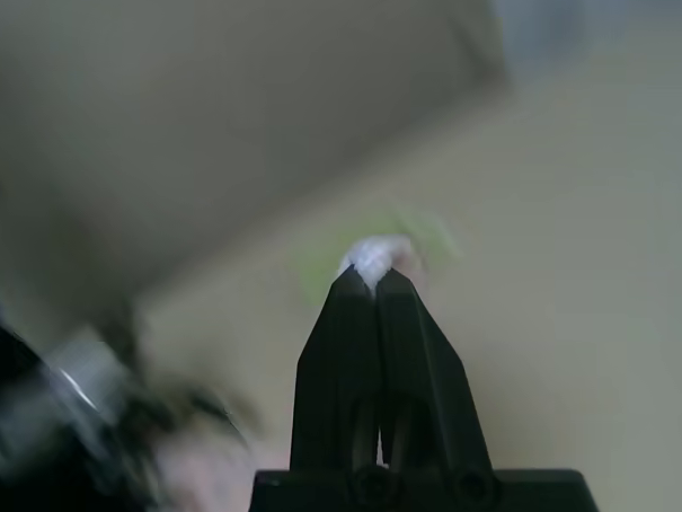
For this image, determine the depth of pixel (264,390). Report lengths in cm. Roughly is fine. approximately 43 centimetres
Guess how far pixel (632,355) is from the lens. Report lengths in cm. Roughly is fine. approximately 31 centimetres
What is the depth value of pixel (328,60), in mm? approximately 711 millimetres
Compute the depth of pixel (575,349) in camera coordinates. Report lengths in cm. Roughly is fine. approximately 33 centimetres
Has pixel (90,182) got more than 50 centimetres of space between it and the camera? yes
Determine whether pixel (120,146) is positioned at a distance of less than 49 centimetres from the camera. no
